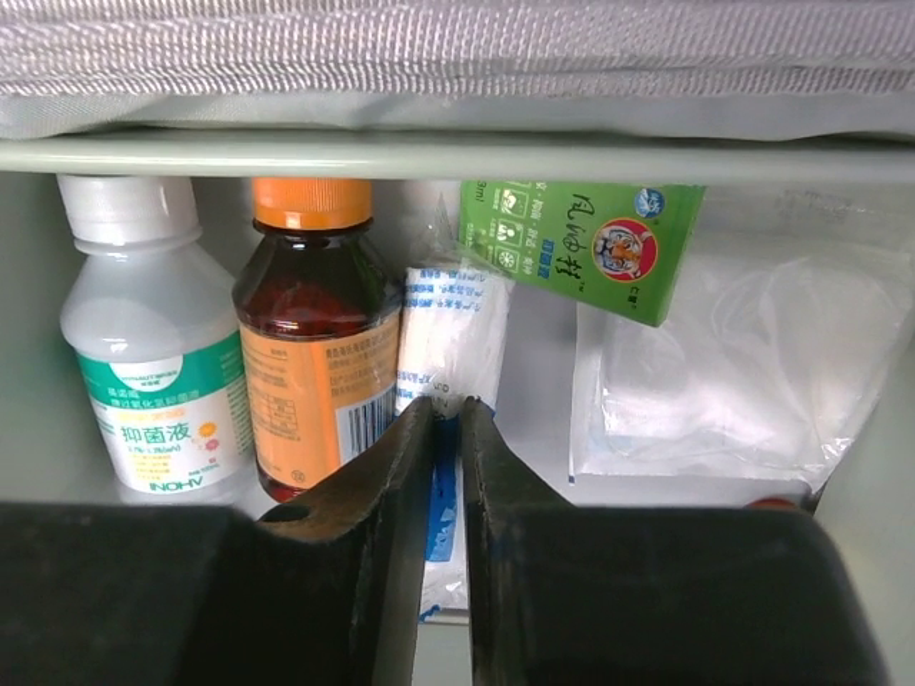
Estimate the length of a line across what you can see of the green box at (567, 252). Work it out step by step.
Actual span ≈ 5.3 cm
Edges: (473, 249), (681, 256)
Span in pixels = √((681 − 473)² + (256 − 249)²) = 208 px
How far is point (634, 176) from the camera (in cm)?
8.6
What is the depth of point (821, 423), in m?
0.16
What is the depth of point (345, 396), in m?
0.15
